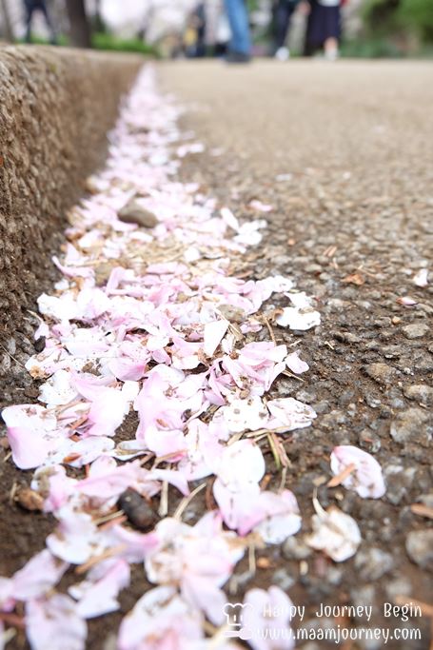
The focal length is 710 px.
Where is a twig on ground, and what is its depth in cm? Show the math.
Location: (99, 559)
Opposite edges: (75, 572), (125, 544)
Apparent size = √((125 − 75)² + (572 − 544)²) = 57 px
Physical size ≈ 1.2 cm
Depth = focal length × physical size ÷ apparent size = 710 × 1.2 ÷ 57 = 14.9 cm
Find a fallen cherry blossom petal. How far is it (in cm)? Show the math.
Location: (101, 588)
Opposite edges: (78, 614), (126, 561)
Apparent size = √((126 − 78)² + (614 − 561)²) = 72 px
Physical size ≈ 1.4 cm
Depth = focal length × physical size ÷ apparent size = 710 × 1.4 ÷ 72 = 13.8 cm
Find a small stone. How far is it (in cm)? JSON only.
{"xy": [137, 510], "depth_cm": 15.7}
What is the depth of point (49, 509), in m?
0.16
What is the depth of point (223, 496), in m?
0.16
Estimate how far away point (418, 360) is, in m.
0.19
